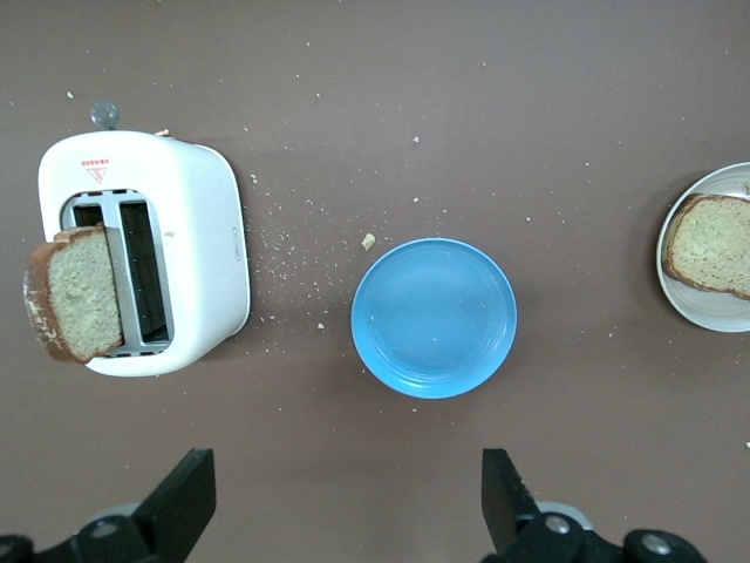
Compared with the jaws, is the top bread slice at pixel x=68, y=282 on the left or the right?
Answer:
left
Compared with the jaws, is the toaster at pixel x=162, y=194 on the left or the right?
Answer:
left
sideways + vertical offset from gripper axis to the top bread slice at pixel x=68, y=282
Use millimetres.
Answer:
left: 232 millimetres, then up: 49 millimetres
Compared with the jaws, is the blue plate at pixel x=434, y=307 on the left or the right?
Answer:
right
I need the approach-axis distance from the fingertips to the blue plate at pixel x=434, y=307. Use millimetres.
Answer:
395 millimetres
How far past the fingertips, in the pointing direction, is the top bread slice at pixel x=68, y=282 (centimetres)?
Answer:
19.1 centimetres
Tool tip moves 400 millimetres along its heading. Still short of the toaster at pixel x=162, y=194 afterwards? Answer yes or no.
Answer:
no
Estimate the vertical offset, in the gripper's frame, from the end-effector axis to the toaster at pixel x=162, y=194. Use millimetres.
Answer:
up: 121 millimetres
